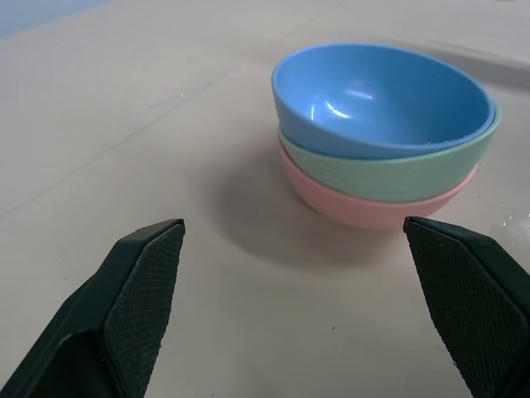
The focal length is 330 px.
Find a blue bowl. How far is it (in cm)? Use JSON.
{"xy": [373, 96], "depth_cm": 26.1}
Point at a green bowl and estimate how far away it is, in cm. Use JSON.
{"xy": [389, 170], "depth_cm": 16.7}
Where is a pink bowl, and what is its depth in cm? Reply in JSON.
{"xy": [364, 207], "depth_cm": 18.7}
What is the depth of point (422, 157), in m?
0.163
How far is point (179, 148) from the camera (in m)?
0.310
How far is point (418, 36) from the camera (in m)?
0.470
